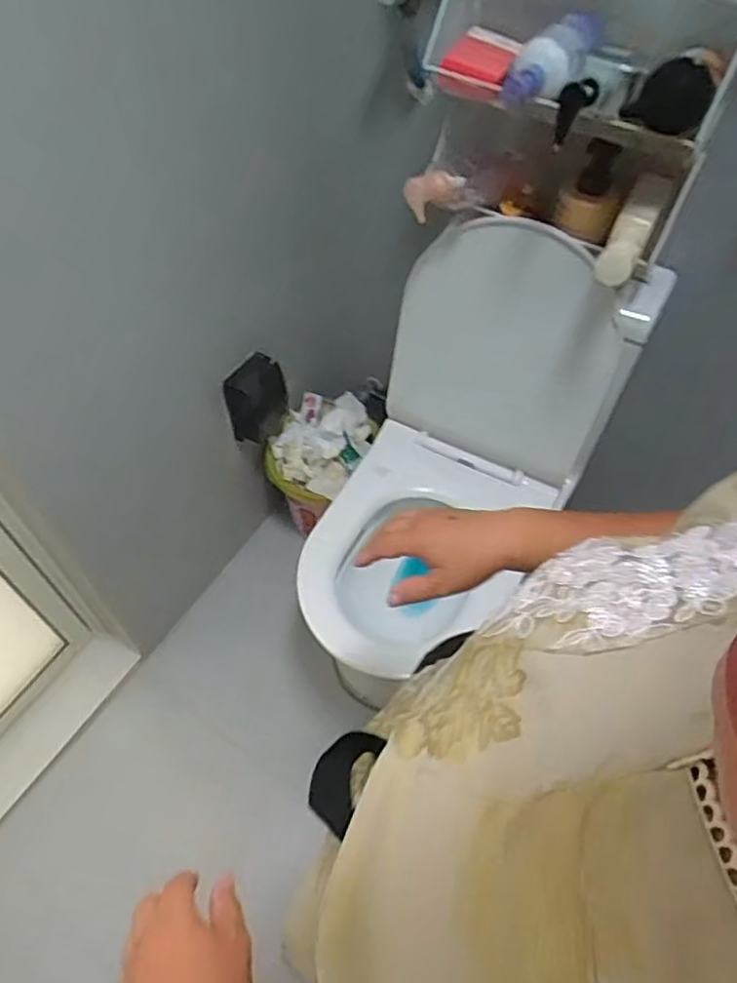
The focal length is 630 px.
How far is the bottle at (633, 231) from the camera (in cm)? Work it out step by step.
Endpoints: (659, 176), (603, 285)
Actual span ≈ 15.3 cm
Apparent span = √((659 − 603)² + (285 − 176)²) = 123 px
Distance = focal length × actual span ÷ apparent span = 630 × 15.3 ÷ 123 = 78.4 cm
